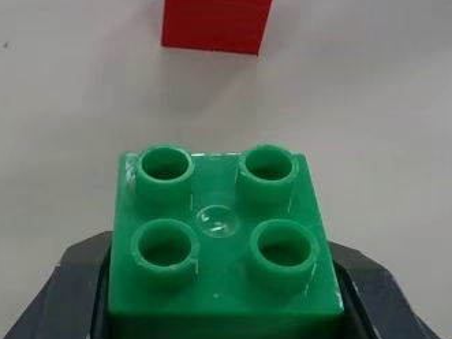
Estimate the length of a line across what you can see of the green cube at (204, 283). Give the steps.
Actual size ≈ 3.0 cm
Opposite edges: (109, 283), (336, 283)
Size in the image = 336 - 109 = 227 px
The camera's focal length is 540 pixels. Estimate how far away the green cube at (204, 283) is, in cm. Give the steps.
Depth = focal length × actual size / size in the image = 540 × 3.0 / 227 = 7.1 cm
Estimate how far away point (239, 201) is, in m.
0.080
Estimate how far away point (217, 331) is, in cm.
7.2
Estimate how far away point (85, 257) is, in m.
0.079
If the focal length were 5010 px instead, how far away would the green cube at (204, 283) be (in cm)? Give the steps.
Depth = focal length × actual size / size in the image = 5010 × 3.0 / 227 = 66.2 cm
